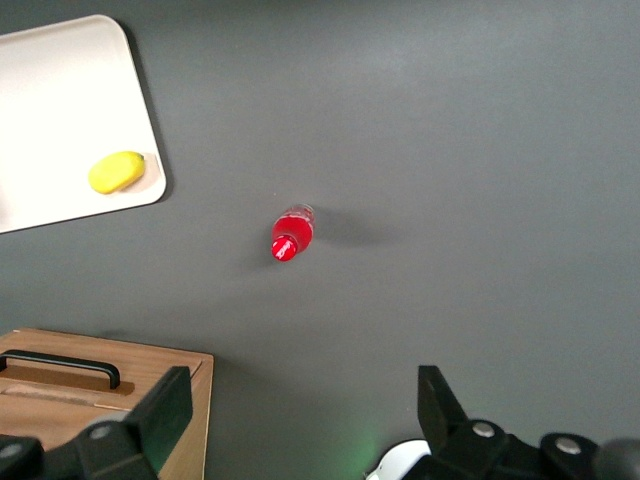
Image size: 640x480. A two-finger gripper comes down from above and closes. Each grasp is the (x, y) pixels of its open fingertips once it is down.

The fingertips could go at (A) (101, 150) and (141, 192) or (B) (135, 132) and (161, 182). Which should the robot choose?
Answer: A

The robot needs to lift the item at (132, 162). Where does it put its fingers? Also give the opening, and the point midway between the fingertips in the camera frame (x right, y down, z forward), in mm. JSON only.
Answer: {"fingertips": [[109, 150], [134, 192]], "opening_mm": 70, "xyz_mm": [-302, -103, 571]}

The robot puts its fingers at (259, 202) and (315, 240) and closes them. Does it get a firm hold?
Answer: No

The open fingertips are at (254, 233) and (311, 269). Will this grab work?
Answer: Yes

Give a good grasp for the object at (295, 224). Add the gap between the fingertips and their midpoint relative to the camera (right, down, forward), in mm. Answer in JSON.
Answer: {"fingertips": [[280, 215], [302, 267]], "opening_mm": 68, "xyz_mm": [-39, 2, 453]}

